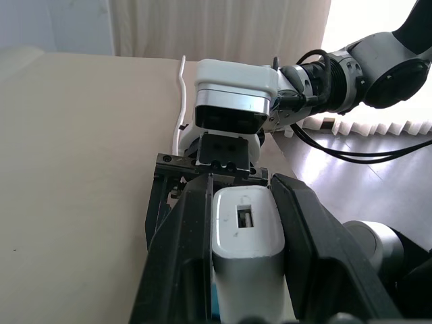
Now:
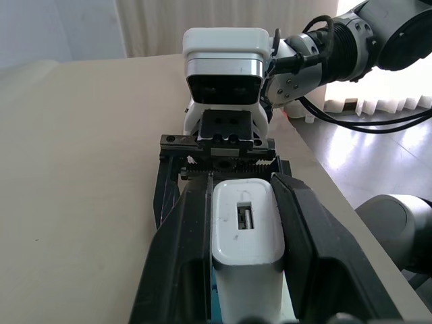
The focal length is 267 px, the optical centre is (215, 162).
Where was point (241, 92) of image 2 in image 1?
[246, 126]
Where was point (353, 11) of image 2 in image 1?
[346, 49]
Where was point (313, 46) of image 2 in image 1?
[307, 79]
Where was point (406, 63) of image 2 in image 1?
[389, 103]
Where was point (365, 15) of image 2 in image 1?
[357, 54]
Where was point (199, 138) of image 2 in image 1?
[198, 163]
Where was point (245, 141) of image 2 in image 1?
[242, 170]
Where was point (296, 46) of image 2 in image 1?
[290, 77]
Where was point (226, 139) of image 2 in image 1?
[224, 166]
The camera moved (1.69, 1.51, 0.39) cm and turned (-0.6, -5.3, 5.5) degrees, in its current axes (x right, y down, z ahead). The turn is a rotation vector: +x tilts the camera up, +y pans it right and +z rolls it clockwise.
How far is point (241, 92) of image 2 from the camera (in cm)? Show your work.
Same point in image 1: (246, 126)
Lens distortion: small
With the camera's turn undone = (246, 126) rotated by (0.6, 5.3, -5.5) degrees = (268, 119)
Shift in x = 268 - 241 = 27 px
Pixels from centre = 268 - 215 = 53 px
Depth = (focal length × move right - pixels from centre × move ahead) / shift = (267 × 1.69 - 53 × 0.39) / 27 = (451.23 - 20.67) / 27 = 430.56 / 27 = 15.9 cm
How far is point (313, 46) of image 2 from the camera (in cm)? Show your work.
Same point in image 1: (307, 79)
Lens distortion: small
With the camera's turn undone = (307, 79) rotated by (0.6, 5.3, -5.5) degrees = (327, 63)
Shift in y = 63 - 46 = 17 px
Pixels from centre = 63 - 162 = -99 px
Depth = (focal length × move down - pixels from centre × move ahead) / shift = (267 × 1.51 - (-99) × 0.39) / 17 = (403.17 - (-38.61)) / 17 = 441.78 / 17 = 26.0 cm
